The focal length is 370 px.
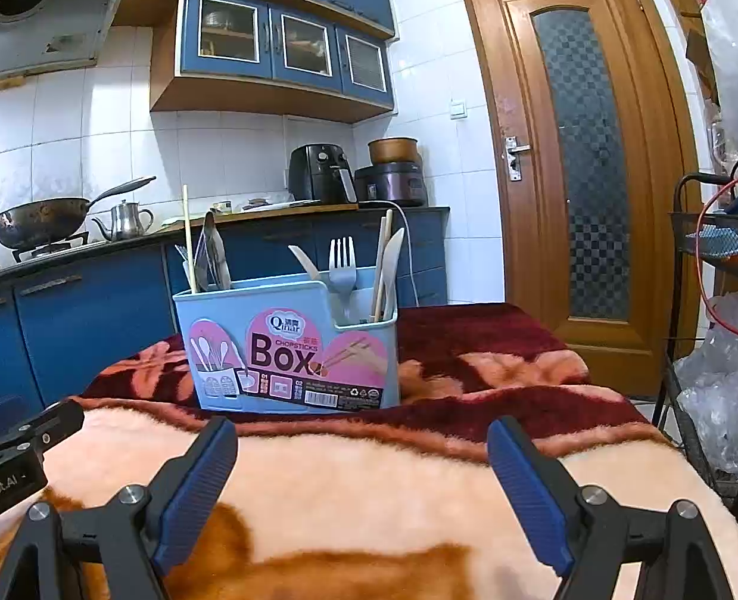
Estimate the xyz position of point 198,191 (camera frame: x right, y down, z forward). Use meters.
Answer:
(-0.664, -0.433, 1.278)

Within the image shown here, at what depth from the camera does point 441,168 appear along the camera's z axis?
161.0 cm

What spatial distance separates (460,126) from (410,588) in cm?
169.4

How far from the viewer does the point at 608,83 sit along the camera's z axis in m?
0.989

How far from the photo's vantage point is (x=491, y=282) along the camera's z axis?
1.578m

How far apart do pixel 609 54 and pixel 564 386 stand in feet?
4.773

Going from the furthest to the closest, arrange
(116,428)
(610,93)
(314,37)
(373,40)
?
(373,40), (314,37), (610,93), (116,428)

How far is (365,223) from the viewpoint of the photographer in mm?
1258

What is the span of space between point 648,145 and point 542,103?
443 mm

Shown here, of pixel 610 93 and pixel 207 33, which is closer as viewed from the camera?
pixel 207 33

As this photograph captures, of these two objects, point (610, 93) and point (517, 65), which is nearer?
point (610, 93)

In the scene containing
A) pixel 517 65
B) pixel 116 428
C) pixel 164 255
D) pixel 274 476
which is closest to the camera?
pixel 274 476

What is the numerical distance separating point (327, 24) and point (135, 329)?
1.471m

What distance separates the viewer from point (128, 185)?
80.4 cm

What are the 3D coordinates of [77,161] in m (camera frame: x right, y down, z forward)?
(-1.006, -0.503, 0.902)

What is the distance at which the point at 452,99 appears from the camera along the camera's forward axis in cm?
147.0

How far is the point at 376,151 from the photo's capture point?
154.4cm

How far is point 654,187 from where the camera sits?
3.265 ft

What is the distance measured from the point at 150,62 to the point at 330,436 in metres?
1.552

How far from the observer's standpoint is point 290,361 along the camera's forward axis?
0.279 meters

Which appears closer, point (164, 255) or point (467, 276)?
point (164, 255)

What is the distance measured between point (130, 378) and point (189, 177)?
1114 millimetres

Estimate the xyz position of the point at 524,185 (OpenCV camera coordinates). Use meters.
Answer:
(0.606, -0.452, 1.291)
